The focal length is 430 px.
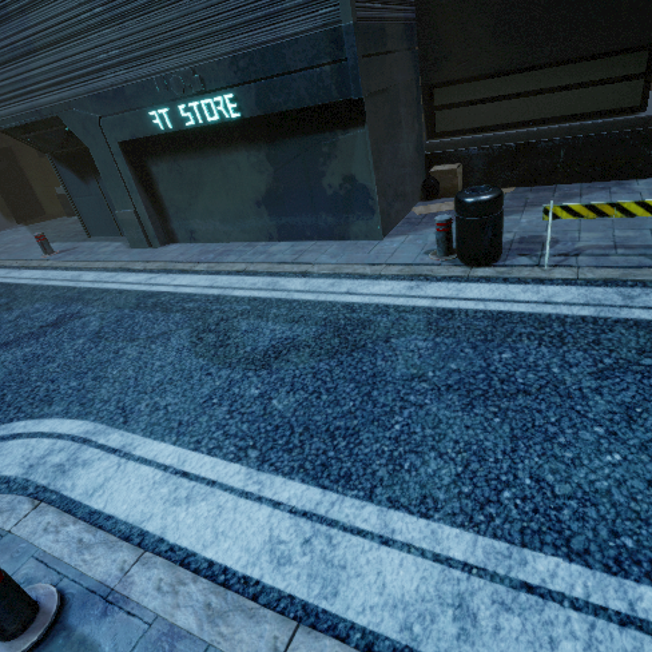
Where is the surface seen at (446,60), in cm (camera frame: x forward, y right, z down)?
(786, 222, -482)

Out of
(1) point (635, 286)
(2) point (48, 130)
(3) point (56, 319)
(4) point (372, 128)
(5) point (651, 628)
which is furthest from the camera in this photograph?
(2) point (48, 130)

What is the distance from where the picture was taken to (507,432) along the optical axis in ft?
10.5

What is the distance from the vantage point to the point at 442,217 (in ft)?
19.5

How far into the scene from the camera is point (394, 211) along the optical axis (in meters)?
7.63

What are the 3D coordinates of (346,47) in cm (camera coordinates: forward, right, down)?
(561, 28, -358)

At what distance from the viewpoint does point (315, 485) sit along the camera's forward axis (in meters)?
3.13

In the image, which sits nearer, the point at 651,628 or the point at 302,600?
the point at 651,628

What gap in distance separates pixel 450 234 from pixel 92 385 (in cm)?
497

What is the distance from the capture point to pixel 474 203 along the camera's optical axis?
5240mm

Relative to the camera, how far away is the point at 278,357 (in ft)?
15.7

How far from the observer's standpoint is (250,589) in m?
2.58

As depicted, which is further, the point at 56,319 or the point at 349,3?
the point at 56,319

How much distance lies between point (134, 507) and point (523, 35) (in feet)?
28.8

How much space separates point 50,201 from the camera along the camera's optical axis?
17.2m

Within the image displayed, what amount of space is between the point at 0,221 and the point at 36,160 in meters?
2.73

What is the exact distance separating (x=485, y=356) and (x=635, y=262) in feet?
8.14

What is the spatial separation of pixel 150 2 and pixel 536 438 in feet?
26.2

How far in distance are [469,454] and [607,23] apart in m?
7.42

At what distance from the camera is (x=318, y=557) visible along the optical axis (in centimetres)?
265

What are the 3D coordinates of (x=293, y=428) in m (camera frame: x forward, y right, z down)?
(3.72, -0.28, 0.90)

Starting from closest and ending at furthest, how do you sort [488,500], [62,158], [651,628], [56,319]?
[651,628] → [488,500] → [56,319] → [62,158]

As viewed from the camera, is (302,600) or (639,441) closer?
(302,600)
